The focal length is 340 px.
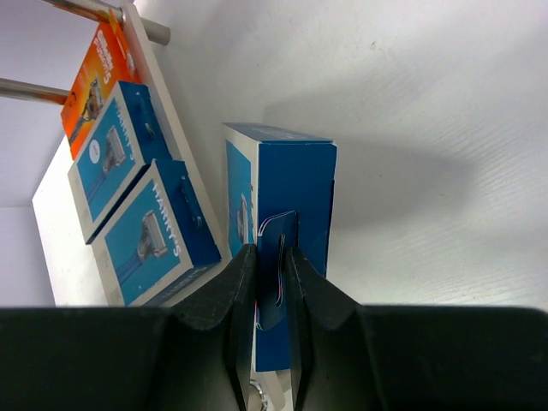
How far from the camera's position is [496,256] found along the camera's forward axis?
0.22 meters

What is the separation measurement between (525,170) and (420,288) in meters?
0.11

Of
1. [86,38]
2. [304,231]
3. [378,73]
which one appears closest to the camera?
[304,231]

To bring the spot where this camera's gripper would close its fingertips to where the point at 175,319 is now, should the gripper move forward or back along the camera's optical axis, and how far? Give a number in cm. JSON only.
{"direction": "back", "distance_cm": 11.0}

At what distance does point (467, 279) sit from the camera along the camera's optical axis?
23.6cm

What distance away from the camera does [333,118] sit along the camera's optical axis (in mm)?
300

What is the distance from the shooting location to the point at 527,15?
208mm

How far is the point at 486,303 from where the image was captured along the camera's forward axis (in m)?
0.23

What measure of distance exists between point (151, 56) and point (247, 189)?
11.98 inches

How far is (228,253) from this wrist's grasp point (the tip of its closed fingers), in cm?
17.6

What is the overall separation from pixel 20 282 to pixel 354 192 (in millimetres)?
915

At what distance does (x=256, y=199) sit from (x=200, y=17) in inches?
14.63

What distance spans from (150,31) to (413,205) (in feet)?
1.31

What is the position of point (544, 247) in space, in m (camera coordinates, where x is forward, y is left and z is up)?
(0.208, -0.169, -0.027)

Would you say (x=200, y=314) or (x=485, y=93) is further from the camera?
(x=485, y=93)

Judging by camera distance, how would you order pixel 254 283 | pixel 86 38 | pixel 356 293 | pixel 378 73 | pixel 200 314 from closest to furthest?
pixel 200 314, pixel 254 283, pixel 378 73, pixel 356 293, pixel 86 38

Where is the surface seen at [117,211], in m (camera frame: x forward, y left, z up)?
(0.372, 0.171, -0.008)

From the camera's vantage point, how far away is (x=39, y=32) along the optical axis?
0.53 metres

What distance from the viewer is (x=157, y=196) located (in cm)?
31.9

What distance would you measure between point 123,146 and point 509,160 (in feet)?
1.12

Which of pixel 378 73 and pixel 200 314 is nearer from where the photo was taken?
pixel 200 314

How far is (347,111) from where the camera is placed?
0.955 ft

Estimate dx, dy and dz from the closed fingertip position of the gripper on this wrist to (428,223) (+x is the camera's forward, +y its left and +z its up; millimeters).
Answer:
(103, -120, 5)

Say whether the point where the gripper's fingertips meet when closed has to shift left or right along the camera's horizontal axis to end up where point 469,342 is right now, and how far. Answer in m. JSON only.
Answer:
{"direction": "right", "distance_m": 0.021}

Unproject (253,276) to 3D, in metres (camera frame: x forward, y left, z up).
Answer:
(0.116, 0.006, -0.025)

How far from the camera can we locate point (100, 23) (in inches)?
15.40

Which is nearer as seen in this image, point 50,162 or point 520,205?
point 520,205
